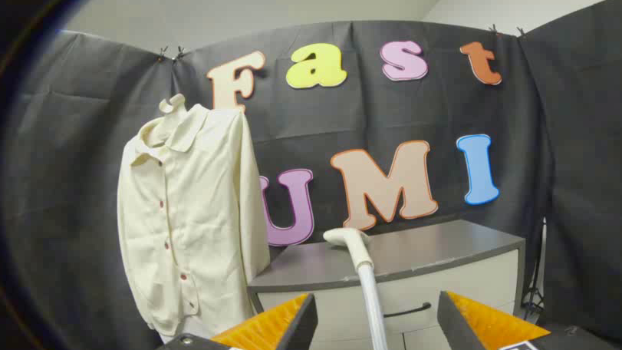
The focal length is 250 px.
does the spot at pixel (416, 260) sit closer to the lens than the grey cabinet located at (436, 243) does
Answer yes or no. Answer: yes
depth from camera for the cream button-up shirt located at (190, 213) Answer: approx. 44.9 cm
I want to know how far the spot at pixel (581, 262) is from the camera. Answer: approx. 39.6 cm
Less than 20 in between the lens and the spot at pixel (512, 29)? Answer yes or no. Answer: no
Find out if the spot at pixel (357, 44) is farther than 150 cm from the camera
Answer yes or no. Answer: no
